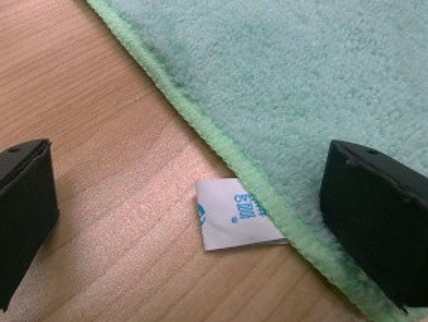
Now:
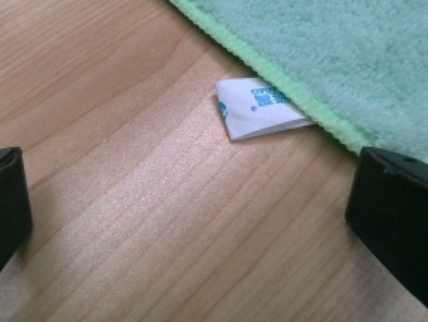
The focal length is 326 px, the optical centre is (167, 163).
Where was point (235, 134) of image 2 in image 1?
[211, 245]
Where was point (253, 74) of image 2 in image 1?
[237, 178]
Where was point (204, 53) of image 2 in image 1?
[187, 144]
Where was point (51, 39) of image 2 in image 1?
[27, 116]
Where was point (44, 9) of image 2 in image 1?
[25, 81]
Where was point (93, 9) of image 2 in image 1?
[76, 85]
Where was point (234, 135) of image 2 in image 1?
[209, 246]
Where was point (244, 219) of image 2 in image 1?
out of view
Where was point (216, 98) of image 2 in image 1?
[195, 200]
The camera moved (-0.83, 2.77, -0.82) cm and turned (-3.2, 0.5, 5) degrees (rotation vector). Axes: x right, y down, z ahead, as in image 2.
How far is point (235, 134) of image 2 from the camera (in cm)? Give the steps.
Match in image 1: (211, 245)
Lens distortion: small
Corrected for the turn = (211, 245) rotated by (3.2, -0.5, -5) degrees = (214, 222)
Parallax in y = 222 - 134 = 88 px
Pixels from centre = 222 - 163 = 59 px
Depth = (focal length * move down - pixels from centre * move ahead) / parallax = (326 * 2.77 - 59 * (-0.82)) / 88 = (903.02 - (-48.38)) / 88 = 951.4 / 88 = 10.8 cm
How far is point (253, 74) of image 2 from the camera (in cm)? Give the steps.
Match in image 1: (237, 178)
Lens distortion: small
Corrected for the turn = (237, 178) rotated by (3.2, -0.5, -5) degrees = (234, 154)
Parallax in y = 154 - 74 = 80 px
Pixels from centre = 154 - 163 = -9 px
Depth = (focal length * move down - pixels from centre * move ahead) / parallax = (326 * 2.77 - (-9) * (-0.82)) / 80 = (903.02 - 7.38) / 80 = 895.64 / 80 = 11.2 cm
